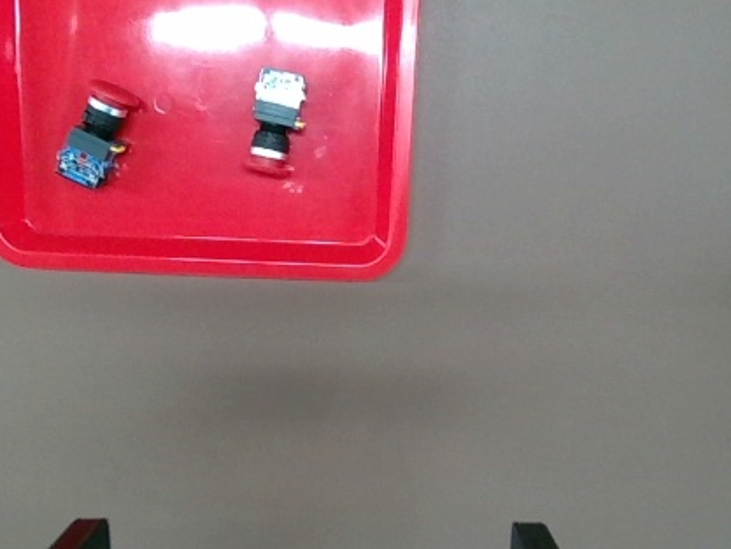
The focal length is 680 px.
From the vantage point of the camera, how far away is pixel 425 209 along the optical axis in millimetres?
563

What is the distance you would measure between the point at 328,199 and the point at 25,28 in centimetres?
26.9

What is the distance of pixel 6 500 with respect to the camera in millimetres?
598

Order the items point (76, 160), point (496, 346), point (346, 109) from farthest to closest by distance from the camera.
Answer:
1. point (496, 346)
2. point (346, 109)
3. point (76, 160)

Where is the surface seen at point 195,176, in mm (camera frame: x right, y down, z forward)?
(-138, -79, 549)

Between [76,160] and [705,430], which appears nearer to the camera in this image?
[76,160]

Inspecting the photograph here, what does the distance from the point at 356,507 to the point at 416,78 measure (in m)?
0.38

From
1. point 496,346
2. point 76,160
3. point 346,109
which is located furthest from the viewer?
point 496,346

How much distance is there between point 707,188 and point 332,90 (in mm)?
323

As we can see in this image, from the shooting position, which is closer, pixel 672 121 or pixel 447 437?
pixel 672 121

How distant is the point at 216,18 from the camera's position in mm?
525

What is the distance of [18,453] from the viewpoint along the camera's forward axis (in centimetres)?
58.9

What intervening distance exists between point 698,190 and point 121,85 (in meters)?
0.48

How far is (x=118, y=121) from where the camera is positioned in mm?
510

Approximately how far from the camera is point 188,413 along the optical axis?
589 millimetres

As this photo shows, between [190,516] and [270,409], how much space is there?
0.418 ft

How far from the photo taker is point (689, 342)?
59.8cm

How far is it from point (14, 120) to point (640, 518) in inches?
25.33

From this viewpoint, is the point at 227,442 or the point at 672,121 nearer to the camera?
the point at 672,121

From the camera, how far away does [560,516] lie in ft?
2.05

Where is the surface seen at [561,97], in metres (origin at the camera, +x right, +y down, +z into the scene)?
(0.158, -0.143, 0.550)

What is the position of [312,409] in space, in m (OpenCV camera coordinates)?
(-0.046, 0.118, 0.593)

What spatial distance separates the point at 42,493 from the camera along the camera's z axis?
0.60 metres
